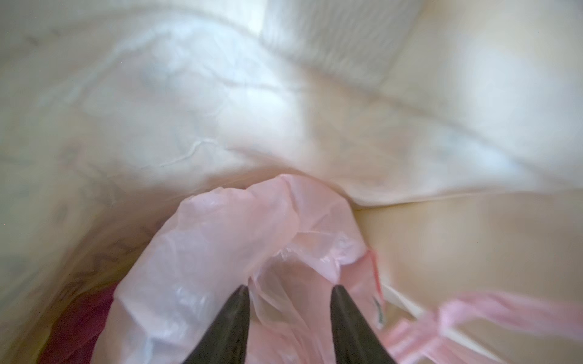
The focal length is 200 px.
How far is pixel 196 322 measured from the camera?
9.5cm

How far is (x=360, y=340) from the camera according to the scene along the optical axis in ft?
0.20

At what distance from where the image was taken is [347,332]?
0.07 meters

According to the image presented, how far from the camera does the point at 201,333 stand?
9.4cm

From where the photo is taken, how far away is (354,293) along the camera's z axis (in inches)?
5.65

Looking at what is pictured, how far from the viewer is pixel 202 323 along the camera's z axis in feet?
0.31

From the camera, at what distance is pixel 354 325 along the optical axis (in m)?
0.07
